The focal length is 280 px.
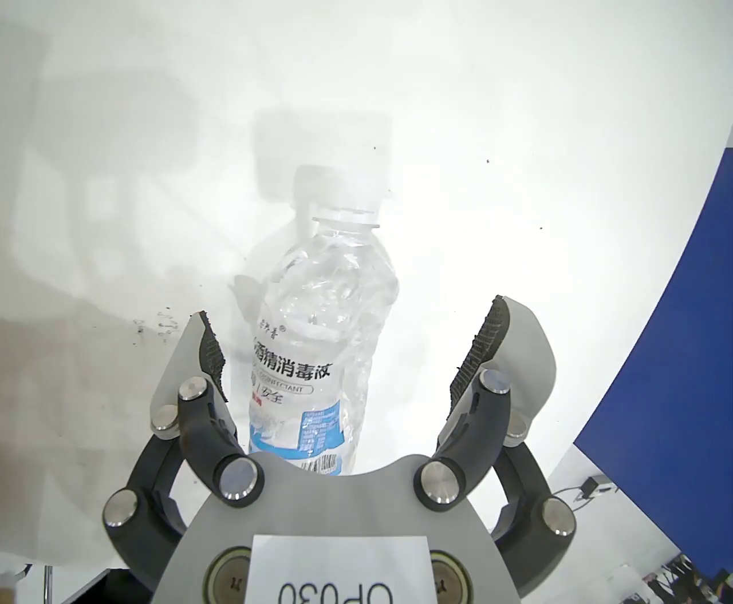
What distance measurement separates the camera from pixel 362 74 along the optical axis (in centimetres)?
12.9

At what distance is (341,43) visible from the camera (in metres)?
0.122

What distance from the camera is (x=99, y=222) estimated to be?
0.133 metres

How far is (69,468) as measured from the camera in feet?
0.613

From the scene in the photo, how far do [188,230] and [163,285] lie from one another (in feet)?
0.113

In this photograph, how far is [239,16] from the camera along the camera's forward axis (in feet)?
0.365

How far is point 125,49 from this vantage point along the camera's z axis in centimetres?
10.8

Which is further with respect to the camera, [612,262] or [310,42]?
[612,262]

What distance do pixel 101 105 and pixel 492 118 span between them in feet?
0.639

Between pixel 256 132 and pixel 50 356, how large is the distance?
0.173 m

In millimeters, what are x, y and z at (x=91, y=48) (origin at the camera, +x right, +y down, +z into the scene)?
(-108, -107, 105)

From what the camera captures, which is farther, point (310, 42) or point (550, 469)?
point (550, 469)

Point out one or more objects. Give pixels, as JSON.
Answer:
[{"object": "clear plastic bottle", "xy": [320, 350]}]

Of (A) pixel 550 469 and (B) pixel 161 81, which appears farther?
(A) pixel 550 469

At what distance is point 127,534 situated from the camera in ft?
0.210

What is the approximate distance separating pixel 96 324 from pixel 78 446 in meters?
0.101

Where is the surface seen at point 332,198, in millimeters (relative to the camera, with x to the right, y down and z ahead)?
(-9, -54, 149)

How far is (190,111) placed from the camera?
12.3cm
